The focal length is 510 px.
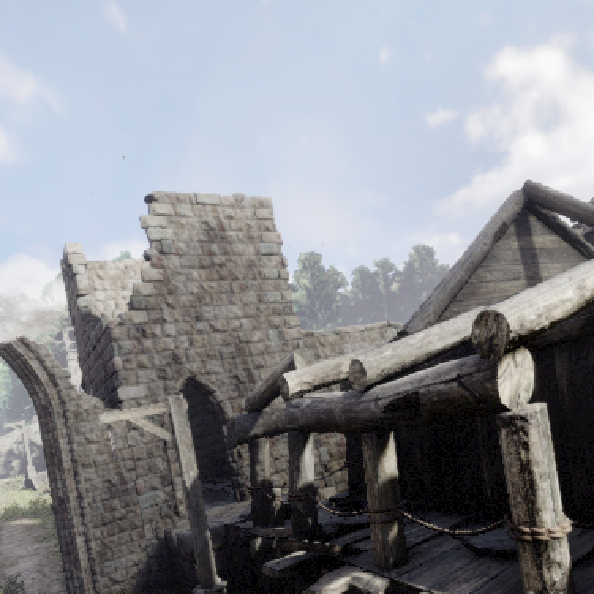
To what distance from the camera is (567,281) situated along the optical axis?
4.68 meters

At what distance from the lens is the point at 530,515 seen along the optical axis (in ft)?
12.8

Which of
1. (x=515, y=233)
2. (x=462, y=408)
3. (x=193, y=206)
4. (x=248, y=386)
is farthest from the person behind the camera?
(x=193, y=206)

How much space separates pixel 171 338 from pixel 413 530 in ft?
31.9

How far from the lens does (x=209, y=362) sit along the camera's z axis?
15193mm

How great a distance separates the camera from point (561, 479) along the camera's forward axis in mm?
5995

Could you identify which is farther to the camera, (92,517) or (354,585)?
(92,517)

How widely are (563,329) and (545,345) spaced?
329 mm

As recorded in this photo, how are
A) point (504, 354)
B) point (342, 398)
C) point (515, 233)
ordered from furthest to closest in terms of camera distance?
point (515, 233)
point (342, 398)
point (504, 354)

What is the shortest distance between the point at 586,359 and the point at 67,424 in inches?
463

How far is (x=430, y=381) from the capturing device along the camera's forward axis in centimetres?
494

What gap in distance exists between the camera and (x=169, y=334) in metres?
14.9

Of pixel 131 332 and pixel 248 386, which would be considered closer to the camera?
pixel 131 332

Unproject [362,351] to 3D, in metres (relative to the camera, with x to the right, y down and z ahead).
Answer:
(1.17, 1.01, 8.87)

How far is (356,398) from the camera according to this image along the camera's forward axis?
6.26 m

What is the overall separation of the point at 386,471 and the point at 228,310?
427 inches

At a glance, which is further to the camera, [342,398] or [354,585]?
[342,398]

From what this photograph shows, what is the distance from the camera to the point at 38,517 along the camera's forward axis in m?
23.3

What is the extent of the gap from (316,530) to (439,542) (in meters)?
2.29

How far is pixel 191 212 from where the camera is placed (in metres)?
16.6

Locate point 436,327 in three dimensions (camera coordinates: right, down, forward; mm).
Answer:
(1928, 458, 6880)

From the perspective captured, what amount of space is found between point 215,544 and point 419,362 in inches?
301

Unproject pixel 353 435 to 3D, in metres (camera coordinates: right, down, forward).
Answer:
(1.27, 3.16, 11.03)
